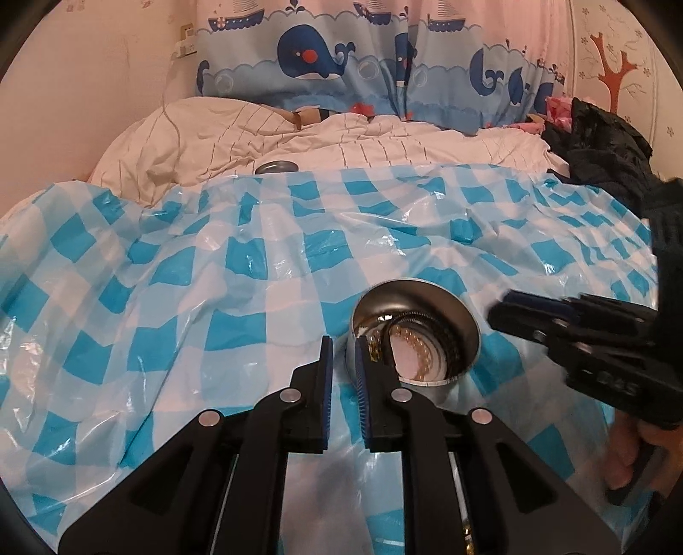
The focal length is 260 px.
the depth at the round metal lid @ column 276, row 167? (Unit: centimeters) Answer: 56.0
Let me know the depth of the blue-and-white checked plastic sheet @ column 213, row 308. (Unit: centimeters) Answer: 23.4
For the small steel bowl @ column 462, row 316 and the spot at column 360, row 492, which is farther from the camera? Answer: small steel bowl @ column 462, row 316
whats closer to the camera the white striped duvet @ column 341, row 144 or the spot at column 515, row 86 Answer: white striped duvet @ column 341, row 144
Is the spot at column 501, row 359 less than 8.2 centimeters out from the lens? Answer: No
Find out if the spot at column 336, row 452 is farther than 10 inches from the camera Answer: No
